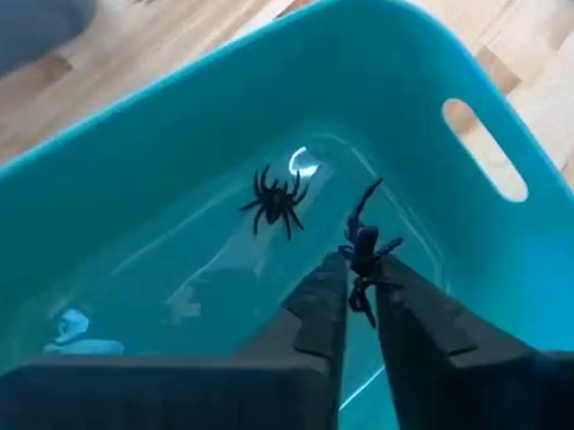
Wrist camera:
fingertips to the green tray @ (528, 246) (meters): 0.09
